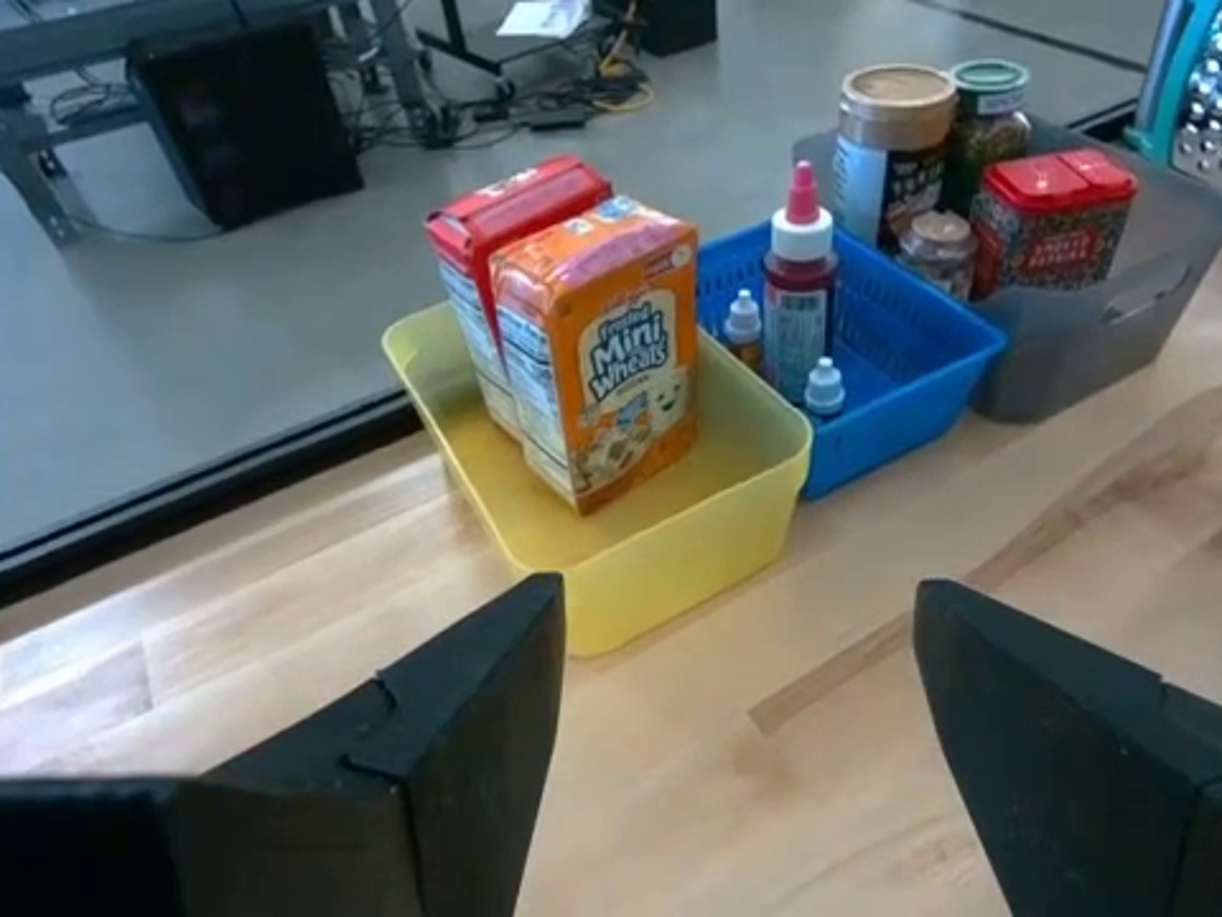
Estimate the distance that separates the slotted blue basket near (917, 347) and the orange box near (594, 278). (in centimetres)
18.1 cm
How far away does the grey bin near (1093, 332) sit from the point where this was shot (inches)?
14.4 in
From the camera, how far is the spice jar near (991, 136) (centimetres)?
43.5 cm
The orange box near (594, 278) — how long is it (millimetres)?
130 mm
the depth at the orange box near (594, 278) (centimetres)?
30.5 cm
